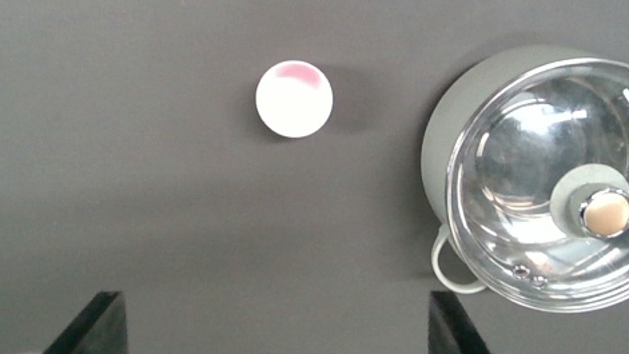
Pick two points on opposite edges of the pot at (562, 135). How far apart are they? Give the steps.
True size ~ 24.3 cm
Edges: (549, 310), (578, 50)
Size in the image = sqrt((578 - 549)**2 + (310 - 50)**2) = 262 px
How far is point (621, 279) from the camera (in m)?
0.495
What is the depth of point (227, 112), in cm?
60.3
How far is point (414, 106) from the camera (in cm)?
59.5
